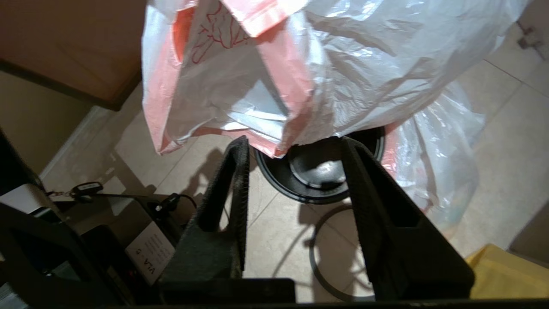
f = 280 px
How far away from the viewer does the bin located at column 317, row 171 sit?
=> 0.721 m
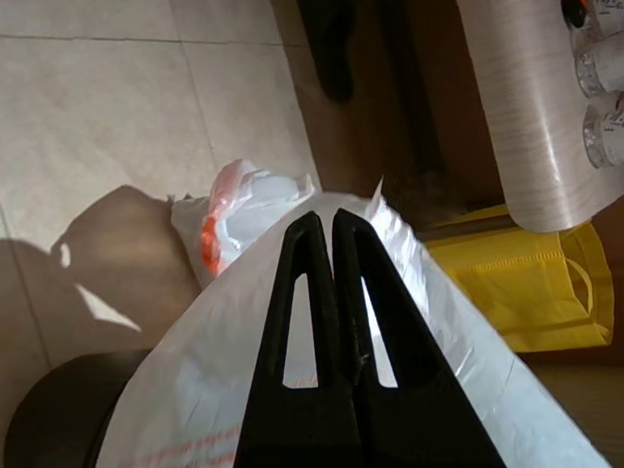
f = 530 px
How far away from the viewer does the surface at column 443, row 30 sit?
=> 1.039 m
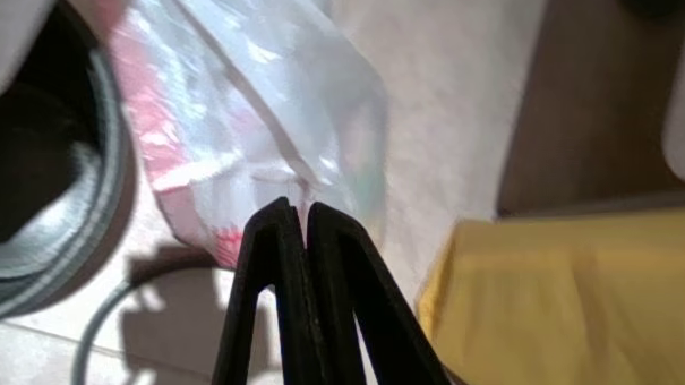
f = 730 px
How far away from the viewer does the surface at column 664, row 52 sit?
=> 0.841 m
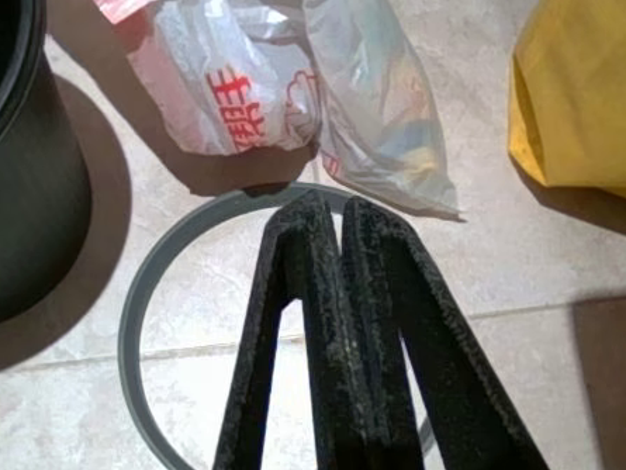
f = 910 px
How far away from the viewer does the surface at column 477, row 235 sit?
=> 0.715 m
